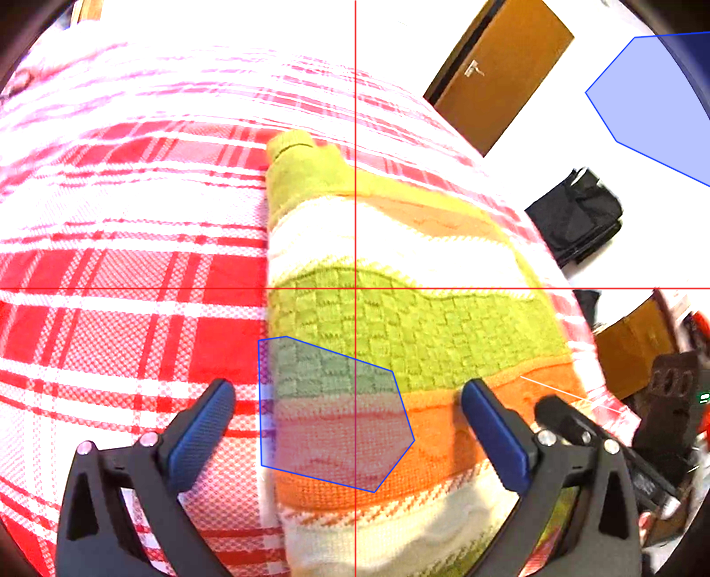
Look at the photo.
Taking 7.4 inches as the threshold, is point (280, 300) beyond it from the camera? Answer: Nope.
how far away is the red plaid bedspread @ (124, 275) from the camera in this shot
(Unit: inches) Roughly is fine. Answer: 4
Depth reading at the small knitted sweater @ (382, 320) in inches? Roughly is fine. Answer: 4
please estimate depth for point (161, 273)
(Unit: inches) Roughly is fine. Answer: 4
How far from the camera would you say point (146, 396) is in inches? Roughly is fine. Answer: 3
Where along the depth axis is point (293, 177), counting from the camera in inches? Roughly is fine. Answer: 6
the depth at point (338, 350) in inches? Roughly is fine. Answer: 4
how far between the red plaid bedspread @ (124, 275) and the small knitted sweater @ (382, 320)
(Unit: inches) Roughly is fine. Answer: 5
